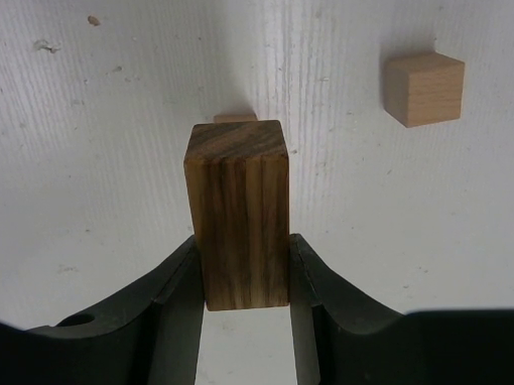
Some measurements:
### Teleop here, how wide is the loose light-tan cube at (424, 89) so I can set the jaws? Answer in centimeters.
4

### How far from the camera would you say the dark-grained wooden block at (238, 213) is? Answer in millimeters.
120

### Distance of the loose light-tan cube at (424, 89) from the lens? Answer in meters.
0.20

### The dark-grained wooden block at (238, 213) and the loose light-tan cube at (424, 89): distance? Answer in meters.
0.13

